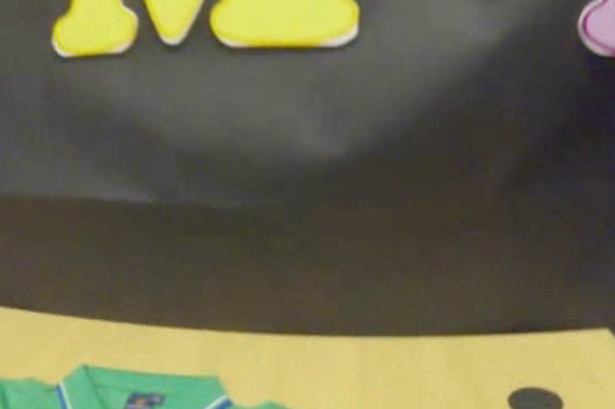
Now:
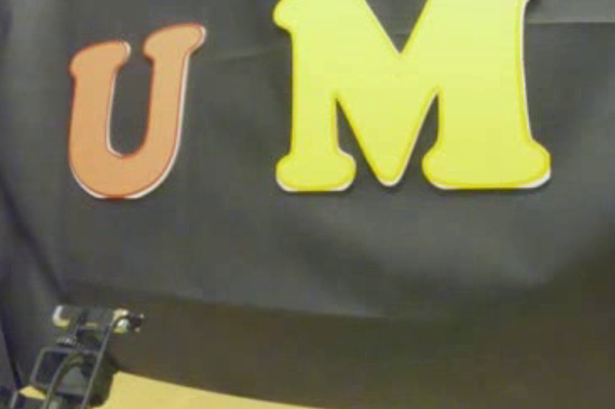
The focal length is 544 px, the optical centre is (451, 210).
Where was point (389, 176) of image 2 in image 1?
[173, 33]
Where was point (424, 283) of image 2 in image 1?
[203, 162]
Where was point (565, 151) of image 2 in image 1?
[377, 5]
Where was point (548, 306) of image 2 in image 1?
[346, 192]
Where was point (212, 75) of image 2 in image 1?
out of view
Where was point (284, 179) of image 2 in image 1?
[61, 43]
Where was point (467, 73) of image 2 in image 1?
out of view
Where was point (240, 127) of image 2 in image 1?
out of view
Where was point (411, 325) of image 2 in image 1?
[188, 215]
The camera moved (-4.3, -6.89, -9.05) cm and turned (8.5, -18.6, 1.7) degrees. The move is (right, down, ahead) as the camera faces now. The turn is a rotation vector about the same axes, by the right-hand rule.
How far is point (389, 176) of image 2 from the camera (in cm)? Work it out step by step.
Match in image 1: (173, 33)
Lens distortion: too large to triangulate
Estimated depth: about 64.7 cm
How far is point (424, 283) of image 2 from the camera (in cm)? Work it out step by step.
Match in image 1: (203, 162)
Lens distortion: too large to triangulate
Estimated depth: about 65.1 cm
